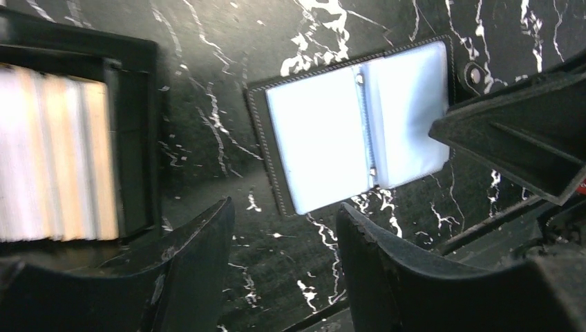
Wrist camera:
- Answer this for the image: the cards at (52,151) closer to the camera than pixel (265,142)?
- Yes.
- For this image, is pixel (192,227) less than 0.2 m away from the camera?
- Yes.
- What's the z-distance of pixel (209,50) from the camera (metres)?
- 0.184 m.
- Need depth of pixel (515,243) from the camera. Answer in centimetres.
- 31.5 cm.
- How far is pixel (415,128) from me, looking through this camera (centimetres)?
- 22.4 cm.
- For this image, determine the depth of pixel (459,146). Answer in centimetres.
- 19.2 cm.
